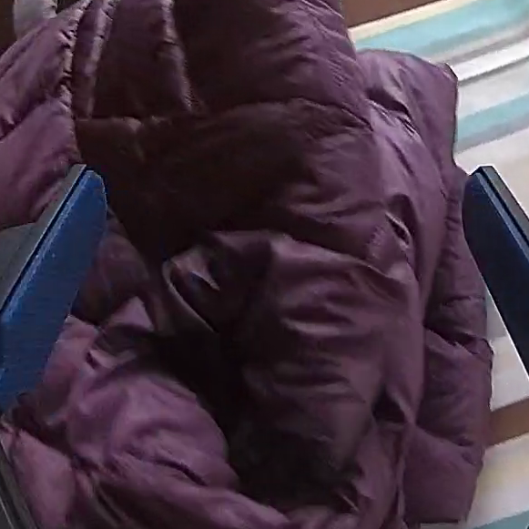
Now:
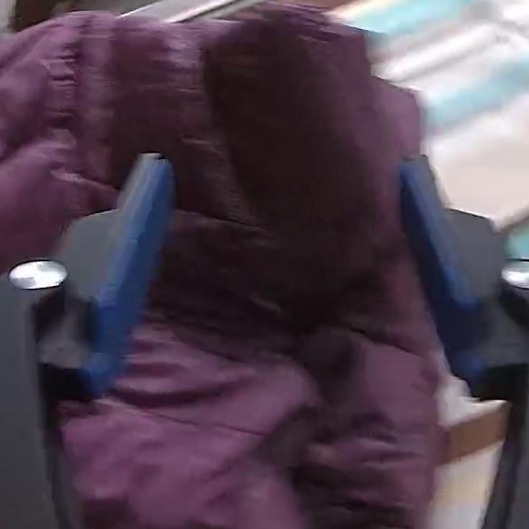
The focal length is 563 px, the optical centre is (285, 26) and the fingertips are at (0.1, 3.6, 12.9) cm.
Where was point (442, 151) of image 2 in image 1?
[503, 157]
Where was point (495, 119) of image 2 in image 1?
out of view
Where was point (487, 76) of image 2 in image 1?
out of view
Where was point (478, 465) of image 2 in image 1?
[524, 447]
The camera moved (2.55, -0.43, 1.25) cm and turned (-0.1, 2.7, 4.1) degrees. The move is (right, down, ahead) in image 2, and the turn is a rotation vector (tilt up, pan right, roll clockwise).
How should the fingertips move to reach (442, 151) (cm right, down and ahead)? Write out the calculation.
In image 1: (503, 157)
Lens distortion: too large to triangulate
Depth ≈ 27.5 cm
Right of the camera ≈ 8.1 cm
Down from the camera ≈ 6.4 cm
Offset = (right, down, depth) − fingertips = (8.1, 6.4, 27.5) − (0.1, 3.6, 12.9) = (8.0, 2.8, 14.6) cm
Between the fingers? no
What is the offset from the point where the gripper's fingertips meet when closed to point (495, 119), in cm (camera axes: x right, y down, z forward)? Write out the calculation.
In image 1: out of view, so can't triangulate
Depth ≈ 27.8 cm
Right of the camera ≈ 11.0 cm
Down from the camera ≈ 4.9 cm
Offset = (right, down, depth) − fingertips = (11.0, 4.9, 27.8) − (0.1, 3.6, 12.9) = (10.9, 1.3, 14.9) cm
Between the fingers? no
